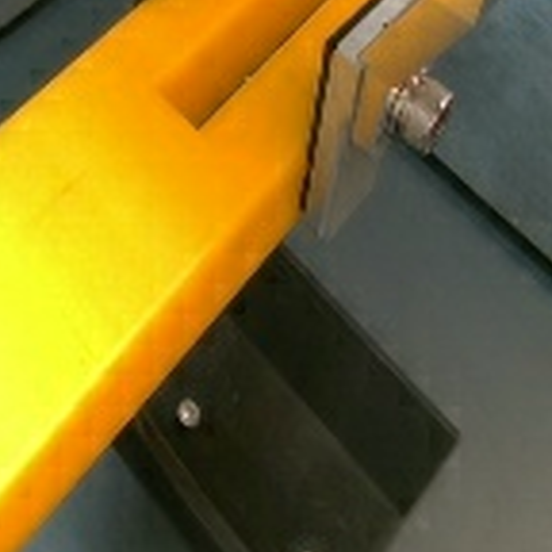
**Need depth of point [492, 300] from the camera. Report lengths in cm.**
35.5 cm

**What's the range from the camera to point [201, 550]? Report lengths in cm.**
26.8 cm

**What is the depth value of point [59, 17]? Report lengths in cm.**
38.8 cm

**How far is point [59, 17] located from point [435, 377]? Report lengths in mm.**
293 mm

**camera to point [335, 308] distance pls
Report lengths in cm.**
29.5 cm

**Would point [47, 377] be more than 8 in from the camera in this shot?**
No

